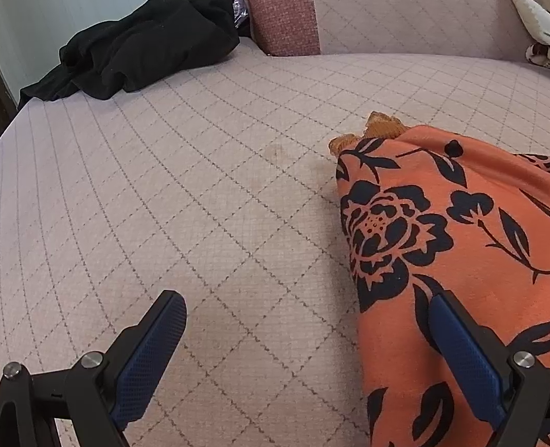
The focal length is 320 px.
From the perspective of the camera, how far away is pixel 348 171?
0.596 feet

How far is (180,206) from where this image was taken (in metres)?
0.240

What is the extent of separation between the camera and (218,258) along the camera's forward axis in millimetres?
205

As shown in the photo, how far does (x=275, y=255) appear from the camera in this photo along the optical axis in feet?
0.663

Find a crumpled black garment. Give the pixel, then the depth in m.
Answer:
(140, 43), 0.345 m

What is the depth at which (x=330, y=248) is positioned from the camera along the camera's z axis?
0.654 ft

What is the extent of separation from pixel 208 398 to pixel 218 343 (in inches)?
1.30

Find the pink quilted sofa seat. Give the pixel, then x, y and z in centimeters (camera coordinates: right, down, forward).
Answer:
(152, 187), at (-10.7, -3.0, 25.9)

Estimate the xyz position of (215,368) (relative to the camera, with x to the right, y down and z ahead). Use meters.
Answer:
(-0.034, 0.080, 0.160)

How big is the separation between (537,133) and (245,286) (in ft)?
1.067

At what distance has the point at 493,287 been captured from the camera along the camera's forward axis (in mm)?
107

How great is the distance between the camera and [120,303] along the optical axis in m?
0.191

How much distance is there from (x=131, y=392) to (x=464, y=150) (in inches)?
7.88

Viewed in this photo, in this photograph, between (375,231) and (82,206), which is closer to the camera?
(375,231)

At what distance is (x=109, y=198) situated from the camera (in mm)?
259

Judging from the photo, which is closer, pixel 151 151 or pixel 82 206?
pixel 82 206

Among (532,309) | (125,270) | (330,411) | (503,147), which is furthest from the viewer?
(503,147)

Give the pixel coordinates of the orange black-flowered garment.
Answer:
[512,262]

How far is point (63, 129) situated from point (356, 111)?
39.2 cm

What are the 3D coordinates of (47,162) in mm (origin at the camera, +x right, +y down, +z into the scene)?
(-294, -71, 322)
